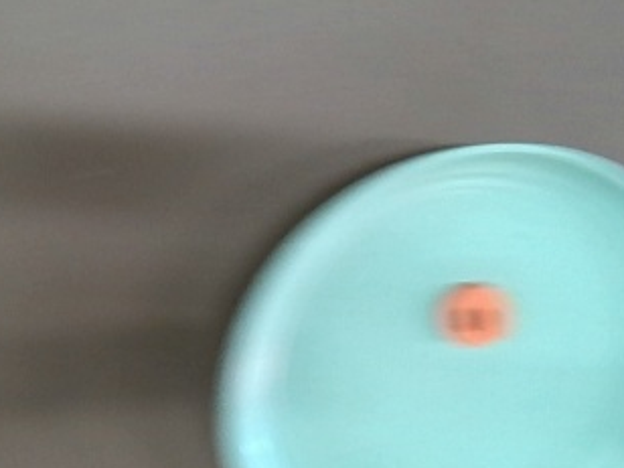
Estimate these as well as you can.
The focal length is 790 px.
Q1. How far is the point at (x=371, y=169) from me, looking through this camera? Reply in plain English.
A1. The camera is 0.305 meters from the point at (x=371, y=169).

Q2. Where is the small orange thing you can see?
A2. On the turquoise plate.

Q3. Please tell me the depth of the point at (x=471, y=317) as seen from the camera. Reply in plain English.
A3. Around 0.314 meters.

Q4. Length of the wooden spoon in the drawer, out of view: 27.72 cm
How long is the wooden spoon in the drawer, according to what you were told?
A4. 27.72 cm

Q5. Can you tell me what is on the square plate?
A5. The plate is round; a small orange object is on it.

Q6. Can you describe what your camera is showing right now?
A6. A round turquoise plate sits on a grey-brown surface, partly cut off by the edge of the view. A small, blurry orange object with darker marks rests on it. The image is blurred, and shadows fall across the surface to the left.

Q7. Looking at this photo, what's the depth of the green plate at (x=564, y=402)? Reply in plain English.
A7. 0.338 meters, roughly.

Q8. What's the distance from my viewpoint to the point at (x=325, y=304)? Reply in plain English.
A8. The point at (x=325, y=304) sits about 0.305 meters away.

